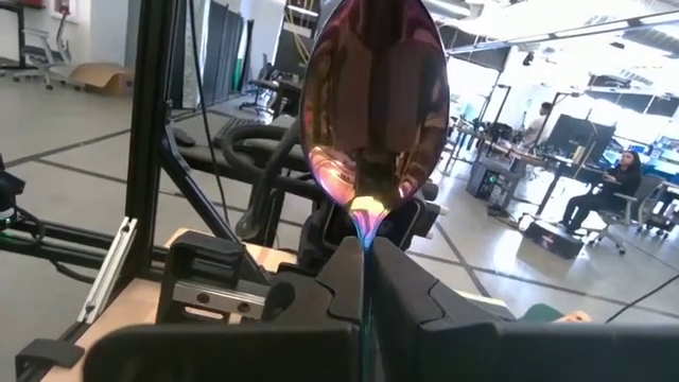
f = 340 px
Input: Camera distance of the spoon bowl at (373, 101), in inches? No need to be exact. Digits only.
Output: 4
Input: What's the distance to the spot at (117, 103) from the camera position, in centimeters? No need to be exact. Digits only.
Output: 464
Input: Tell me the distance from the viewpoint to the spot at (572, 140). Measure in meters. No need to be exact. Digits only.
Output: 4.14
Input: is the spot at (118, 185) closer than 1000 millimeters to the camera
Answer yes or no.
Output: no
